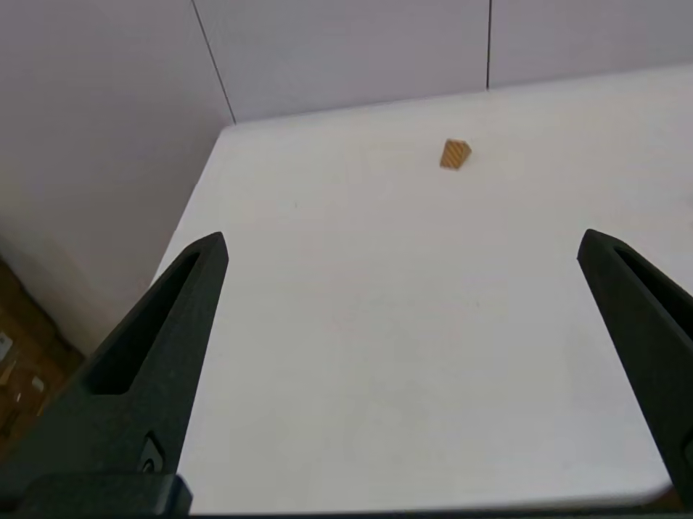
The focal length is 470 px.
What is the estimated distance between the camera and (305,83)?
2.364 ft

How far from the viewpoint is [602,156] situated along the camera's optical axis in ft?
1.745

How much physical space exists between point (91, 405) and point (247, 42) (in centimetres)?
70.1

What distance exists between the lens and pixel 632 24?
2.096 ft

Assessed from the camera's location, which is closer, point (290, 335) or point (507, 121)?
point (290, 335)

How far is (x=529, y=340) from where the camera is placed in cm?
36.5

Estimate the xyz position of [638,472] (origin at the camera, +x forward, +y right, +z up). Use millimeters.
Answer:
(279, 183, -134)

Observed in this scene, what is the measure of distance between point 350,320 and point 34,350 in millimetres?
1060

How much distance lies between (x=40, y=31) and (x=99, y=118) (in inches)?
5.28

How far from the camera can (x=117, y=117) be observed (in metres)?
0.772

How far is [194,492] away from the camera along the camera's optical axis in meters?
0.322

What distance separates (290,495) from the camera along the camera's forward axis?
31.0 cm

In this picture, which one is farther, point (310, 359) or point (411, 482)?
point (310, 359)

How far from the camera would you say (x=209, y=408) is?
1.216 ft

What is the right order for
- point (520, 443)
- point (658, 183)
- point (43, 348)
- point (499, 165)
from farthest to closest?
point (43, 348) > point (499, 165) > point (658, 183) > point (520, 443)

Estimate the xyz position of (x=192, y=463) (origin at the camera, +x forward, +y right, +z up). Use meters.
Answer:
(0.339, -0.110, -0.146)

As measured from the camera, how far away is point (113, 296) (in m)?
1.071

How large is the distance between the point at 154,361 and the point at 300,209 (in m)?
0.473

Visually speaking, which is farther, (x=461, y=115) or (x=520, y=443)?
(x=461, y=115)

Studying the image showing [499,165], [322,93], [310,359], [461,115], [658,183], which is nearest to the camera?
[310,359]

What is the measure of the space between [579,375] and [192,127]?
0.681 m

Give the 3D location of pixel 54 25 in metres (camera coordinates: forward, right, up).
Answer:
(0.678, -0.407, 0.326)

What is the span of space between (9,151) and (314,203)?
603 mm
